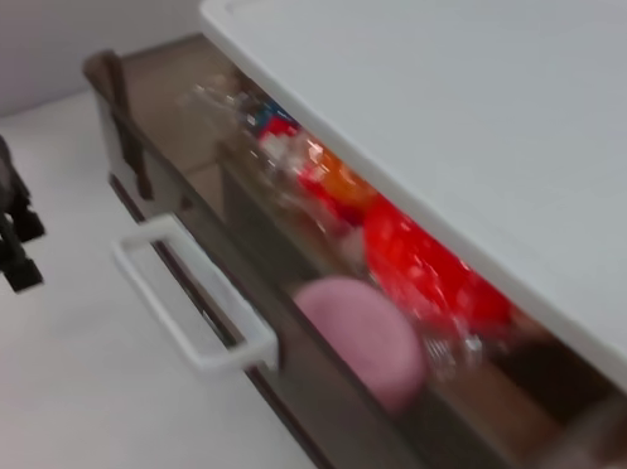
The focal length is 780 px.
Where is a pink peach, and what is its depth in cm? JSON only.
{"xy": [366, 341], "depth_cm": 34.6}
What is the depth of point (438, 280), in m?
0.370
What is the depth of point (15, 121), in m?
0.874
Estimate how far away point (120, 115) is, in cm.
42.2
